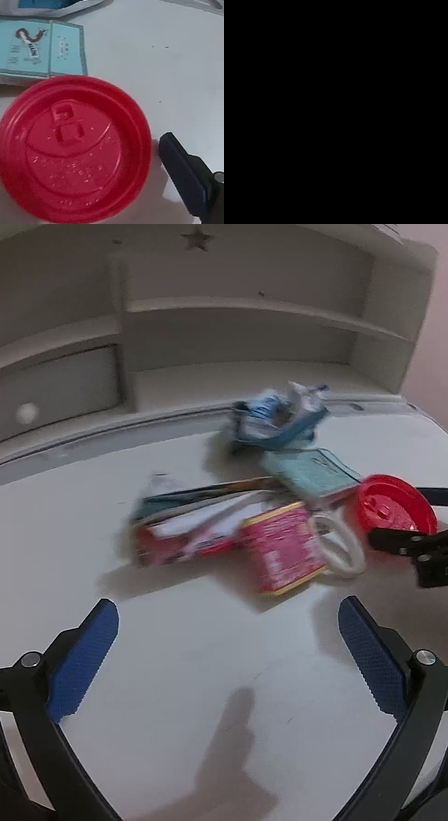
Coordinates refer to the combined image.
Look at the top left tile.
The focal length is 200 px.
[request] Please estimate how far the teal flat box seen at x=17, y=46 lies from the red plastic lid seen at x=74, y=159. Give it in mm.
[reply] 80 millimeters.
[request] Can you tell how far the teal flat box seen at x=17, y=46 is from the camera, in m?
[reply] 0.114 meters.
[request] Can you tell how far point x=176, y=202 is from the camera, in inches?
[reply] 4.4 inches.
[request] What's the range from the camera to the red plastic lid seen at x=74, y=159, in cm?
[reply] 10.1 centimeters.
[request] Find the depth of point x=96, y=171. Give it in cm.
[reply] 10.1 centimeters.
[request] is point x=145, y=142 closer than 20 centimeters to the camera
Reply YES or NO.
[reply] YES.
